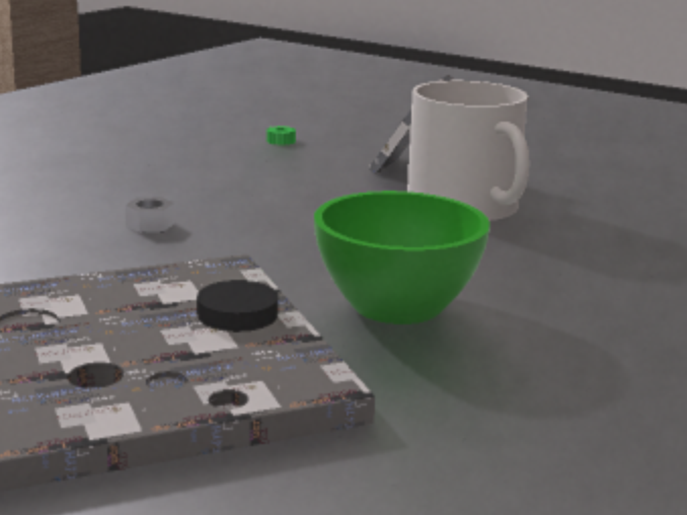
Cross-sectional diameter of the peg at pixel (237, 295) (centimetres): 4.8 centimetres
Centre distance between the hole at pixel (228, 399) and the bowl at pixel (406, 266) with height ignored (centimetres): 18.2 centimetres
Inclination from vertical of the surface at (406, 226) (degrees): 18 degrees
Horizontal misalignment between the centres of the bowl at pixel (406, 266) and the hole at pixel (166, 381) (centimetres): 18.9 centimetres
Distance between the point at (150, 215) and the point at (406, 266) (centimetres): 25.1 centimetres
